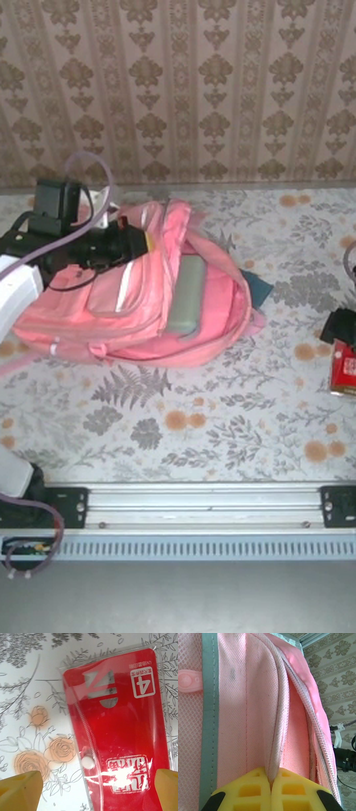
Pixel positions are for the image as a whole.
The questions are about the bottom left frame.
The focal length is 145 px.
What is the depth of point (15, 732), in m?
0.14
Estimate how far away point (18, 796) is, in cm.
6.7
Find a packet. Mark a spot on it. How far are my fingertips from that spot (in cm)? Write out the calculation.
Where the fingertips would meet: at (99, 777), depth ≈ 9.3 cm
Packet: at (122, 718), depth ≈ 12.2 cm
Forward = object depth − fingertip depth = 12.2 − 9.3 = 2.9 cm
Right of the fingertips ≈ 2.0 cm
Down from the fingertips ≈ -3.9 cm
Distance = √(forward² + right² + down²) = √(2.9² + 2.0² + (-3.9)²) = 5.3 cm
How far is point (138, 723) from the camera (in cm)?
12.2
